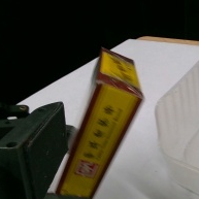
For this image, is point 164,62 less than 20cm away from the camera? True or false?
False
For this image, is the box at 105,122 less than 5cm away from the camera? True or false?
False
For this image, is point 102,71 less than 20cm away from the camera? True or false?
True
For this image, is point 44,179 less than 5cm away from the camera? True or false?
False
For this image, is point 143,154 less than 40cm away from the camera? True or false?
True
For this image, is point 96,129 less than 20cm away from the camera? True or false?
True
